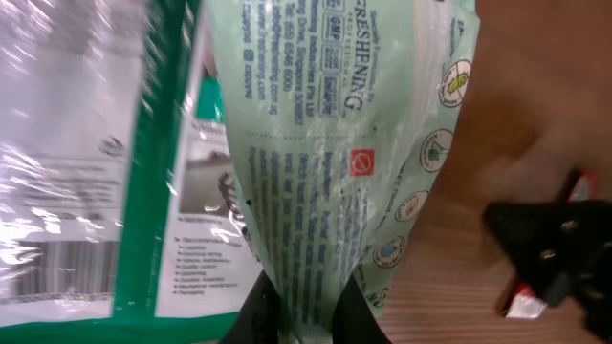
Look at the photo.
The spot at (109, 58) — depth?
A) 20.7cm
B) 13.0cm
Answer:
B
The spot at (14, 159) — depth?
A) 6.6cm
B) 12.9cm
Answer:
B
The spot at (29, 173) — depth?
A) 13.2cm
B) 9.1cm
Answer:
A
